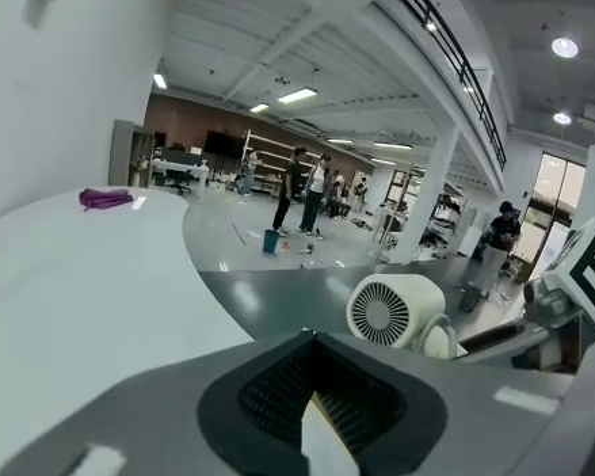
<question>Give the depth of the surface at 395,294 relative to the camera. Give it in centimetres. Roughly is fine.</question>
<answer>16 centimetres</answer>
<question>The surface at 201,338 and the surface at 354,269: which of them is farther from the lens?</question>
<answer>the surface at 354,269</answer>
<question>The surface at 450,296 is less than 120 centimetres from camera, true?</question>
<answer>nope</answer>
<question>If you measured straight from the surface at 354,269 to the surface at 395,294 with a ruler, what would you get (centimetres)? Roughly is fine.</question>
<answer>255 centimetres</answer>
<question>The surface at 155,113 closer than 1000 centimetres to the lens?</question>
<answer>yep</answer>
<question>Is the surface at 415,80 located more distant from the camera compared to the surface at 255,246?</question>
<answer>nope</answer>
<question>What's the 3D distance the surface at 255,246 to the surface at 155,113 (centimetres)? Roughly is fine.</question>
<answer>479 centimetres</answer>
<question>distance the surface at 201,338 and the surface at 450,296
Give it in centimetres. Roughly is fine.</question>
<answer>322 centimetres</answer>
